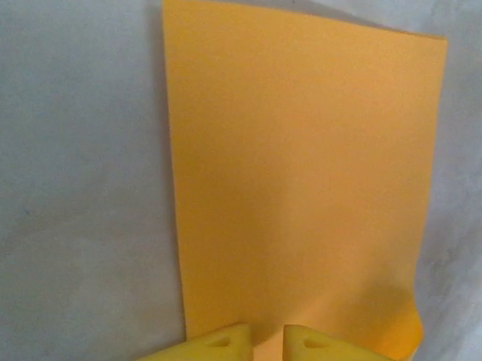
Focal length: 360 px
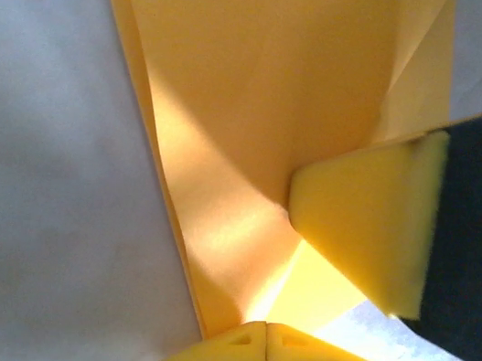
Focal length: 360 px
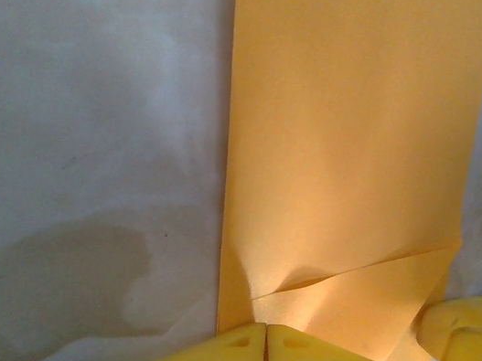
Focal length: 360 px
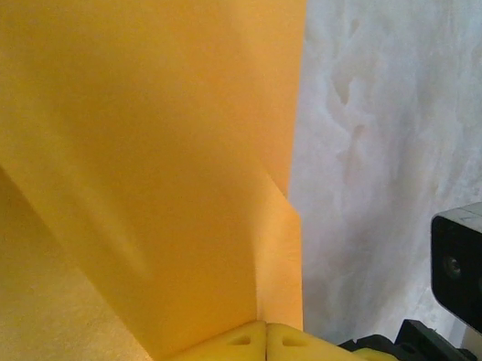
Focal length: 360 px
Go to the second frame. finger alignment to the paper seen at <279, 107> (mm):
right by 3, then up by 57
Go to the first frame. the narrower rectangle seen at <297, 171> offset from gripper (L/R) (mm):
right by 7
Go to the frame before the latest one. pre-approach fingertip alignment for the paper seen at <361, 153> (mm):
right by 25, then up by 43
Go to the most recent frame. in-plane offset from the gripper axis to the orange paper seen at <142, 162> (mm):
left by 22, then up by 52
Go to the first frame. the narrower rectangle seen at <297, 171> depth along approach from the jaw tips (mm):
15
